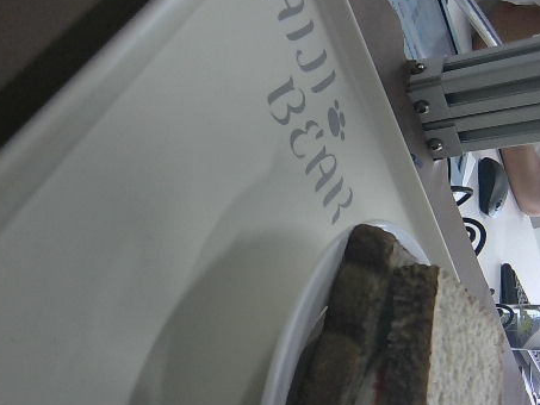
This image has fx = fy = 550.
Do you think the point at (86, 371) or the point at (218, 262) is closer to the camera? the point at (86, 371)
Next: the point at (388, 268) or the point at (311, 240), which is closer to the camera? the point at (388, 268)
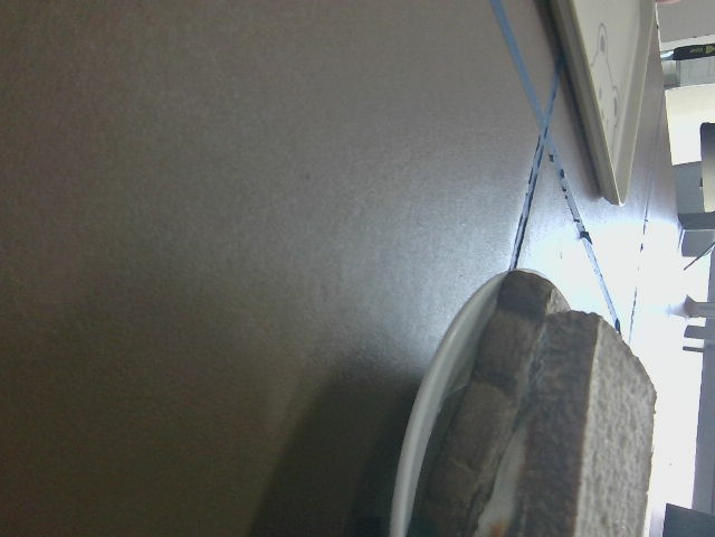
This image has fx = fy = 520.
Do you think the point at (283, 169) or the point at (117, 81) is closer to the camera? the point at (117, 81)
Next: the point at (392, 86) or the point at (241, 71), which is closer to the camera? the point at (241, 71)
